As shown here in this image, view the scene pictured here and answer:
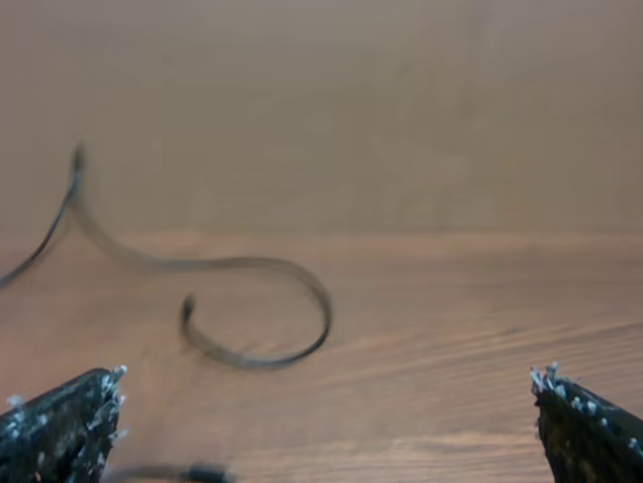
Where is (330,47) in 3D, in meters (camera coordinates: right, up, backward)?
(0.012, 0.246, -0.553)

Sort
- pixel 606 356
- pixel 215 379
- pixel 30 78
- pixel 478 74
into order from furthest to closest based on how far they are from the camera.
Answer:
pixel 478 74 → pixel 30 78 → pixel 606 356 → pixel 215 379

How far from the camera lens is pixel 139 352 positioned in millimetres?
390

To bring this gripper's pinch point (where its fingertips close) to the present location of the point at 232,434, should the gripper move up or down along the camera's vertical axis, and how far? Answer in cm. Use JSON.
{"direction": "down", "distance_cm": 10.5}

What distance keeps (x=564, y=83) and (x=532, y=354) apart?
1.378ft

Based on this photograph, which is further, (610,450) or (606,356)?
(606,356)

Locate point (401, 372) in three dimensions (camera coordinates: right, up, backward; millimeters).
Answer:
(71, -116, -383)

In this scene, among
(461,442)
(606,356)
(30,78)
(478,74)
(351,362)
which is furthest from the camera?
(478,74)

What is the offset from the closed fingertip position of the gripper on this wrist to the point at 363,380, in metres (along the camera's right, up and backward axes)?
(0.034, -0.085, -0.277)

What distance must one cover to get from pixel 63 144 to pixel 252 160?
0.774 feet

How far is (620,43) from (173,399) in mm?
725

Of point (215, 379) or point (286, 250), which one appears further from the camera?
point (286, 250)

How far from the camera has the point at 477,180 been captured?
65.8 cm

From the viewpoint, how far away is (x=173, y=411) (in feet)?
1.08

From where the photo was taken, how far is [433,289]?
515 millimetres

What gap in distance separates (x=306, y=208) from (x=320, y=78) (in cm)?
18.0

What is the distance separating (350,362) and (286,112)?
1.133 feet

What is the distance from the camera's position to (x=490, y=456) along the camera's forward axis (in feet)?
1.01

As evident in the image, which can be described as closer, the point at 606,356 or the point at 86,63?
the point at 606,356

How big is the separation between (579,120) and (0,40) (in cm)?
76.8

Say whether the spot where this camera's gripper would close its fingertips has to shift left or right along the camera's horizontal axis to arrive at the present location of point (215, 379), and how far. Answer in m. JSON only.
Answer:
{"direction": "left", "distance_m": 0.090}

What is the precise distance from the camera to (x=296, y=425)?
32.4cm

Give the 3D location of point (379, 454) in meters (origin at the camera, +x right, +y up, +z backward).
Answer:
(0.041, -0.150, -0.305)

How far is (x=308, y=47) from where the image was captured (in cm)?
55.0

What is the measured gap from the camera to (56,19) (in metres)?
0.50

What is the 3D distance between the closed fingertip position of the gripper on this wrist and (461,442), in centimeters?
26.9

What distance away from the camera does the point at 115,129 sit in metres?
0.56
